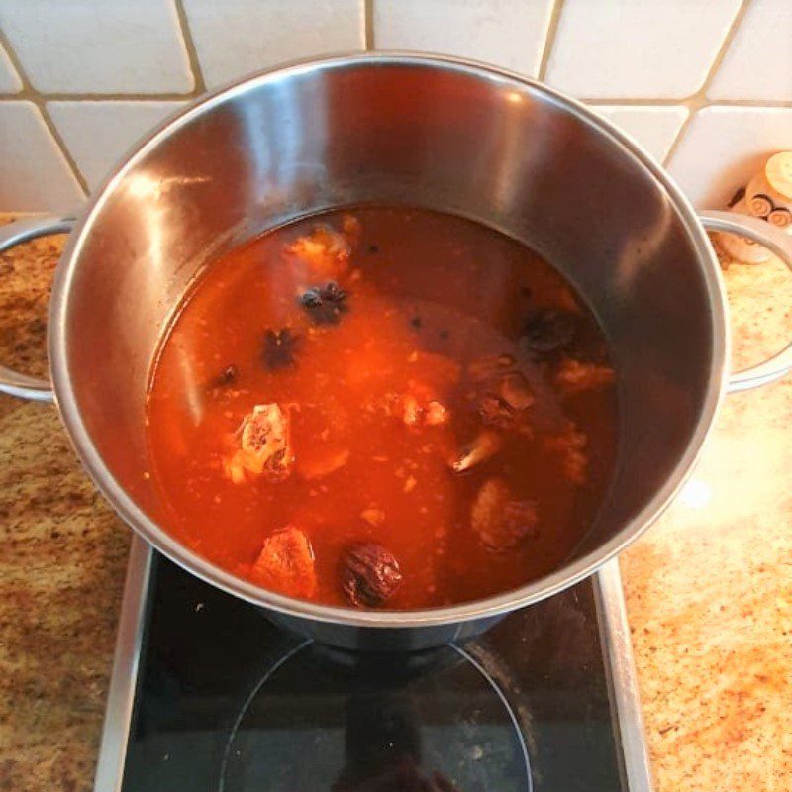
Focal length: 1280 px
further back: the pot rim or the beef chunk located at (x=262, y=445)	the beef chunk
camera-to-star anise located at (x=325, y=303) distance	71.2 centimeters
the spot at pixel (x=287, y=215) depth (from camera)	74.5 centimeters
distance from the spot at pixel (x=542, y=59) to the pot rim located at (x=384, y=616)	33.8 centimeters
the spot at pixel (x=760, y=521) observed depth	70.2 centimeters
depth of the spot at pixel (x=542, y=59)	70.1 centimeters
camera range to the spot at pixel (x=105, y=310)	64.9 centimeters
